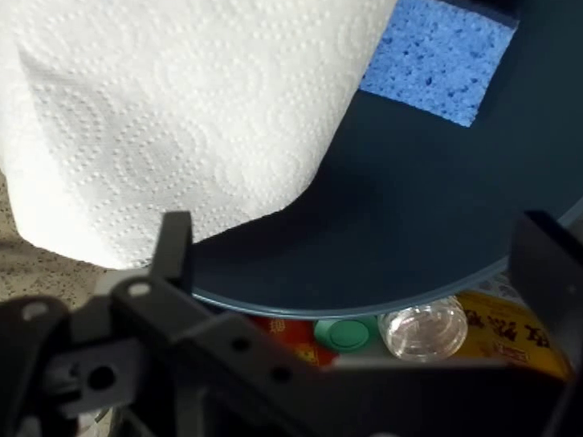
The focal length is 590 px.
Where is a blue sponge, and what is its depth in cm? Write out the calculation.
Location: (443, 44)
Opposite edges: (418, 108), (458, 2)
Size in pixels = sqrt((458 - 418)**2 + (108 - 2)**2) = 113 px
Real size ~ 6.1 cm
Distance from the camera = focal length * real size / size in pixels = 590 * 6.1 / 113 = 31.8 cm
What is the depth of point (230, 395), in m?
0.084
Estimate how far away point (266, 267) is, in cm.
34.5
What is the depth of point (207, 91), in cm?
22.9
